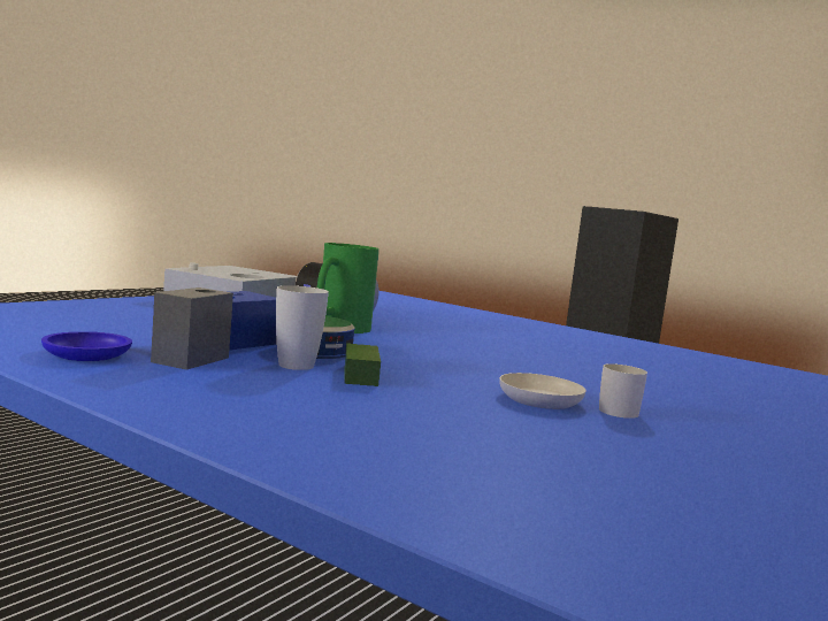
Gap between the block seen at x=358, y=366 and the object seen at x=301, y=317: 3 cm
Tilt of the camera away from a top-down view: 82°
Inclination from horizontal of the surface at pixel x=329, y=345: 90°
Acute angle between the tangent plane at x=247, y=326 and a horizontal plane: 90°
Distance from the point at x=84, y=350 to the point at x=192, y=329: 9 cm
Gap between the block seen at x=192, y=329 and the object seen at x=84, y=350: 2 cm
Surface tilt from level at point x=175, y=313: 90°
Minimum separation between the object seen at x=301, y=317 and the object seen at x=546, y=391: 18 cm
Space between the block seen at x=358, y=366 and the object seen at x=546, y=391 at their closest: 12 cm
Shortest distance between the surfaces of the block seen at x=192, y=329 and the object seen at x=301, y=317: 4 cm
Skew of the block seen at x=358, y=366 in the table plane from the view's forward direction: 6°
